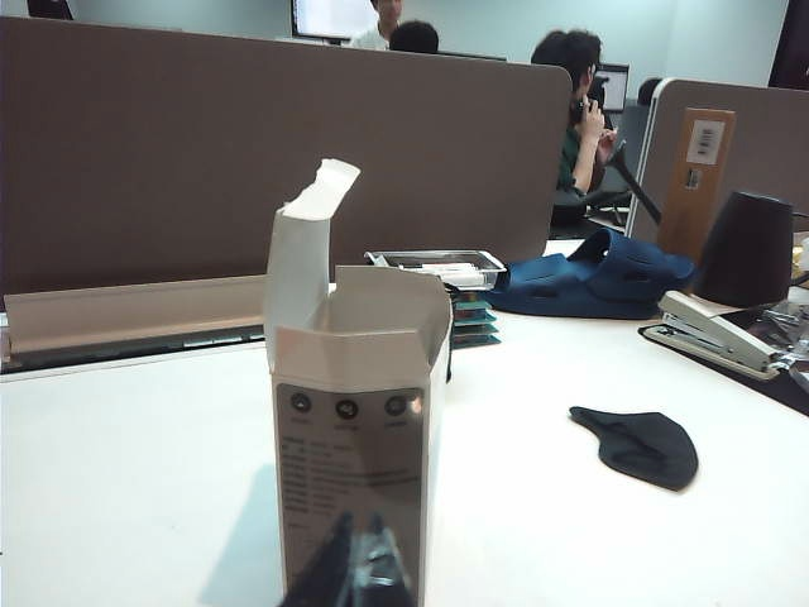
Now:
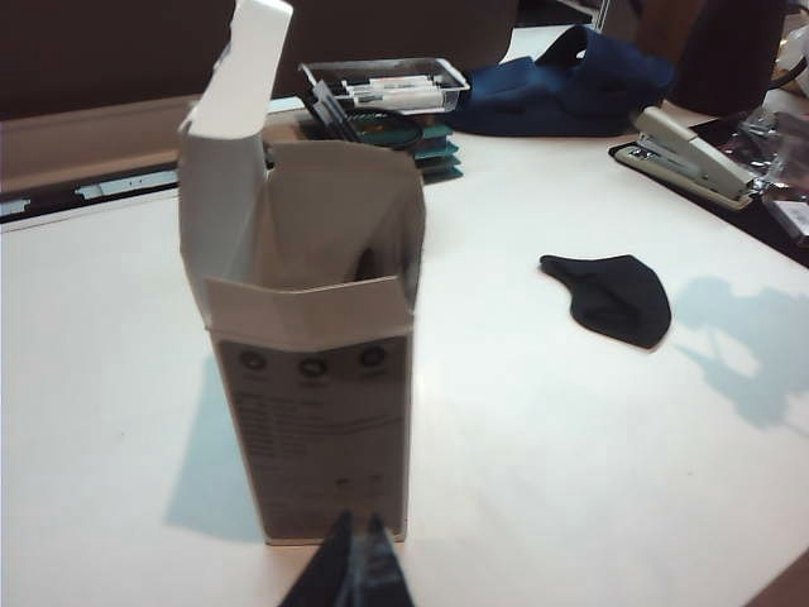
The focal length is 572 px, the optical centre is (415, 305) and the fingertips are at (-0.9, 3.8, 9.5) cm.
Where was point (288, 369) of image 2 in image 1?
[328, 410]
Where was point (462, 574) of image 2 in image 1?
out of view
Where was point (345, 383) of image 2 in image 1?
[372, 429]
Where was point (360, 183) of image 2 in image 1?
[402, 302]
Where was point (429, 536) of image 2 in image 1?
out of view
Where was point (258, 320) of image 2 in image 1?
[309, 362]
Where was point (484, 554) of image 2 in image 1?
out of view
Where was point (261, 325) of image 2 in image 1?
[310, 366]
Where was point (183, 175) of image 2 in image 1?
[275, 245]
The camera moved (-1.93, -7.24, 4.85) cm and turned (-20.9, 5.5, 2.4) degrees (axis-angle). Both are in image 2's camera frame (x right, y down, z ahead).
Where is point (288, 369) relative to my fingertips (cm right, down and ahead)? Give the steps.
Match in image 1: (328, 410)
Lens distortion: small
Without the rotation = (328, 410) rotated by (20.9, -5.5, -2.4) degrees = (270, 204)
Disparity in y = 204 - 369 = -165 px
Pixels from centre = 204 - 305 = -101 px
Depth = (focal length * move down - pixels from centre * move ahead) / disparity = (572 * (-7.24) - (-101) * 4.85) / (-165) = (-4141.28 - (-489.85)) / (-165) = -3651.43 / (-165) = 22.1 cm
Right of the camera = (x - centre x) * depth / focal length = (288 - 415) * 22.1 / 572 = -4.9 cm
Down from the camera = (y - centre y) * depth / focal length = (369 - 305) * 22.1 / 572 = 2.5 cm
From the fingertips = (right, down, depth) - fingertips = (-4.9, 2.5, 22.1) - (-0.9, 3.8, 9.5) = (-4.0, -1.3, 12.6) cm
Between the fingers? no
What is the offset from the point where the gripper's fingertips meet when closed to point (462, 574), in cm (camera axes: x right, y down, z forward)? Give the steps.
Match in image 1: out of view, so can't triangulate
Depth by eye: about 31.7 cm
Right of the camera = (x - centre x) * depth / focal length = (462 - 415) * 31.7 / 572 = 2.6 cm
Down from the camera = (y - centre y) * depth / focal length = (574 - 305) * 31.7 / 572 = 14.9 cm
From the fingertips = (right, down, depth) - fingertips = (2.6, 14.9, 31.7) - (-0.9, 3.8, 9.5) = (3.5, 11.1, 22.2) cm
Between the fingers? no
